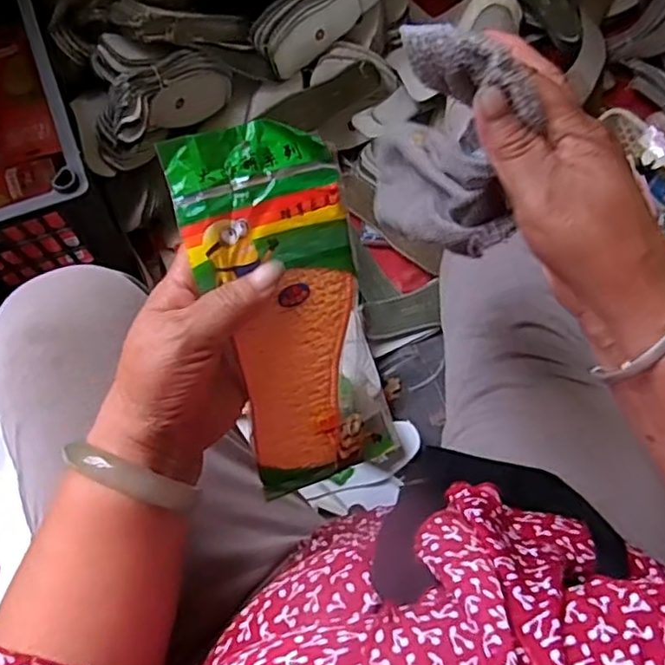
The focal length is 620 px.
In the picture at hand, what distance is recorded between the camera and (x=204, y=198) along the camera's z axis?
30.4 centimetres

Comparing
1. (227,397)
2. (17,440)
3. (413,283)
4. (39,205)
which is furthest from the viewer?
(413,283)

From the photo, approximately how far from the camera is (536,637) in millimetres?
230

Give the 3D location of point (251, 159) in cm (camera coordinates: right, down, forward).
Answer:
(-4.1, -8.7, 30.8)

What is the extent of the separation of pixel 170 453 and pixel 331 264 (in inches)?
5.01

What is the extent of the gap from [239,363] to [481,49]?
192 millimetres

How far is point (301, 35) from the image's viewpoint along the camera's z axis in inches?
34.72

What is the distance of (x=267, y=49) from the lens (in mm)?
879

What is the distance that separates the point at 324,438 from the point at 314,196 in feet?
0.46

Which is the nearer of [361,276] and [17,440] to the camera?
[17,440]

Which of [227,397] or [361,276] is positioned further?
[361,276]

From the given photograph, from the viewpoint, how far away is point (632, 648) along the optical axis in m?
0.22

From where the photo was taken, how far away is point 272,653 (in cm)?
25.0

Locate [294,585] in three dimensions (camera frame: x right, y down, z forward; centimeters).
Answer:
(-2.0, 12.8, 31.9)

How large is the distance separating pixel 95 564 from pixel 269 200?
19.2 cm

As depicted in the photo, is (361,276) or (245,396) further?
(361,276)

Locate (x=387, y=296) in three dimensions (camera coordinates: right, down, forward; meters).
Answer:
(0.079, -0.052, 0.896)

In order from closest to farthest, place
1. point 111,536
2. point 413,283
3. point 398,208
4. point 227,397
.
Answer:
1. point 111,536
2. point 227,397
3. point 398,208
4. point 413,283

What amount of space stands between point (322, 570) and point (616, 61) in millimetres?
1027

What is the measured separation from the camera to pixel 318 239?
1.046 feet

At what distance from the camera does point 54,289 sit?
0.41 metres

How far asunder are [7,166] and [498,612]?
85.1 cm

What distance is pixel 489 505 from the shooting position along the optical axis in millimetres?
319
